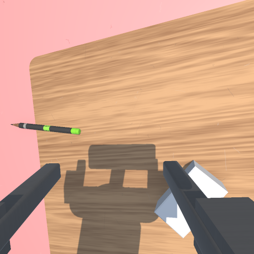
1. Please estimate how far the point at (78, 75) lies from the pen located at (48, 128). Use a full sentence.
As the crow flies, the point at (78, 75) to the pen located at (48, 128) is 3.0 inches.
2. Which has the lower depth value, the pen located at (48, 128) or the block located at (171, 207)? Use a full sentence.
In the depth comparison of the pen located at (48, 128) and the block located at (171, 207), the closer one is the block.
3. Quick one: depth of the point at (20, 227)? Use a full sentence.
The point at (20, 227) sits 10.2 inches from the camera.
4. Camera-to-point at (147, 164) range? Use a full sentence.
The point at (147, 164) has a depth from the camera of 8.0 inches.
